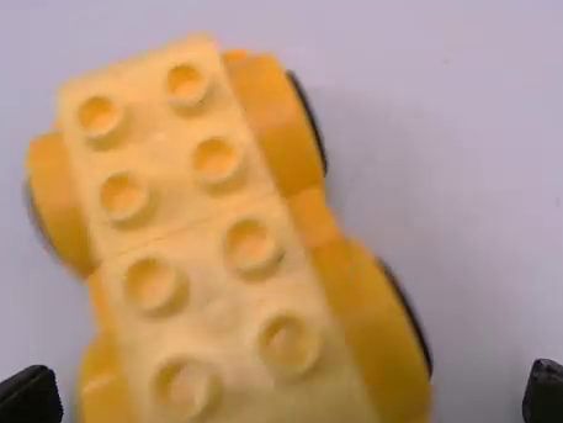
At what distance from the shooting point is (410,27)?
13.9 centimetres

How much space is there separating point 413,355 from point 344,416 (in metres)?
0.01

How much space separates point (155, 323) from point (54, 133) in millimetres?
47

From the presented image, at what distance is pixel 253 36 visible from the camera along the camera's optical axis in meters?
0.14

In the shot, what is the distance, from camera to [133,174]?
81mm

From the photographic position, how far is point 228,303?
7.4cm

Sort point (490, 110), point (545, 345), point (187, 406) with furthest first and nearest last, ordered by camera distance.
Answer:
point (490, 110), point (545, 345), point (187, 406)

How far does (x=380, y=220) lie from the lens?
119mm

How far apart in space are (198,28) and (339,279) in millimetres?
99

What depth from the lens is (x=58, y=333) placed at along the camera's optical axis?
11.5cm

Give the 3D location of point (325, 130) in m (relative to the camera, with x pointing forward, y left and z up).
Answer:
(0.129, -0.012, 0.022)

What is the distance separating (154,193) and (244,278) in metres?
0.02

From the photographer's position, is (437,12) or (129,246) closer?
(129,246)

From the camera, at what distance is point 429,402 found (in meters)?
0.08

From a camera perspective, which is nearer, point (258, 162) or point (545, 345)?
point (258, 162)

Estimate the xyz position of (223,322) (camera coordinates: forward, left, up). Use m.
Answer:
(0.074, 0.009, -0.017)

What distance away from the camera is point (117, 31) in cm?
14.8

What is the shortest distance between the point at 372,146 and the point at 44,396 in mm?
93

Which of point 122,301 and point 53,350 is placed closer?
point 122,301

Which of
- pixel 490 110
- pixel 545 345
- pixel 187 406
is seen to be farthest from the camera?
pixel 490 110

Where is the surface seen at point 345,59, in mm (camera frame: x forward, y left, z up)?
(137, -18, 43)

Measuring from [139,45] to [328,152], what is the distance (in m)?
0.07

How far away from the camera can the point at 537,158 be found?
12.1cm
